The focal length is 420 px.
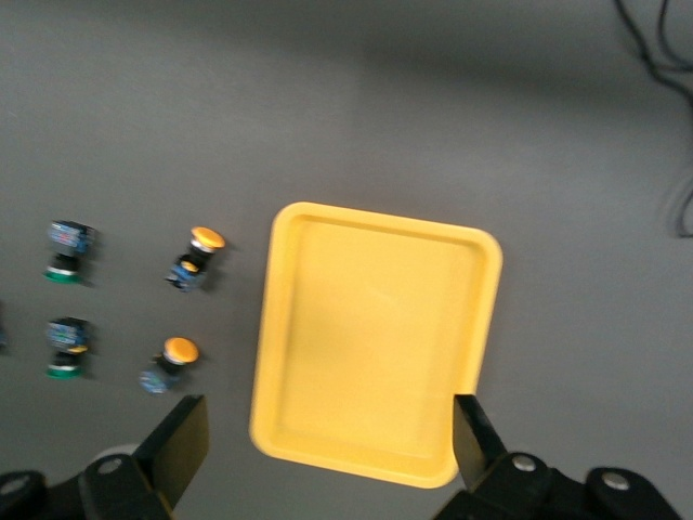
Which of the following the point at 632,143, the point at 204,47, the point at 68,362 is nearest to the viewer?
the point at 632,143

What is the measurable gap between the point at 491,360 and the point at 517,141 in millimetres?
266

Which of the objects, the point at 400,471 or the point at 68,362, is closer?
the point at 400,471

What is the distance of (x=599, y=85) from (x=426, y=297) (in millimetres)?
307

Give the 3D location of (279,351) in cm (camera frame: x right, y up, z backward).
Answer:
(-9.1, -11.7, -54.4)

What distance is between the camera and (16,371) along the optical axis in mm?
615

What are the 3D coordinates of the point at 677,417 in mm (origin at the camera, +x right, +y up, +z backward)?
(401, -191, -508)

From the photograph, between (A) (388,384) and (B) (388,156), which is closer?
(B) (388,156)

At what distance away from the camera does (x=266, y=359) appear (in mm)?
526

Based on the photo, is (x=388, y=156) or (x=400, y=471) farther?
(x=400, y=471)

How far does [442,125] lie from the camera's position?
1.598ft

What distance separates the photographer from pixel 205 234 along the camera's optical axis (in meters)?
0.517

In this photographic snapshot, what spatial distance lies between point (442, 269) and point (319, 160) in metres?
0.199

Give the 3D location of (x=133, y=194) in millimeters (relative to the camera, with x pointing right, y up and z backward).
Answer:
(-284, 88, -548)

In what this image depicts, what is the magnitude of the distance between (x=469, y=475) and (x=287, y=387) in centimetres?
46.0

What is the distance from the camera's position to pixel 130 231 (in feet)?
1.828

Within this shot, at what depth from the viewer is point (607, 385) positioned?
51.2 cm

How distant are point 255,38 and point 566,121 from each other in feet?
1.232

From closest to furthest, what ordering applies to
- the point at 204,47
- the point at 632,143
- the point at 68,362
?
the point at 632,143 < the point at 204,47 < the point at 68,362

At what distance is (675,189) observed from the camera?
0.468 meters

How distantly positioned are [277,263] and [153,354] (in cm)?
24.1

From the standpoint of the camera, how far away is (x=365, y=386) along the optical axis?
1.792ft

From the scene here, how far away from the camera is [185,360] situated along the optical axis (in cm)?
54.5
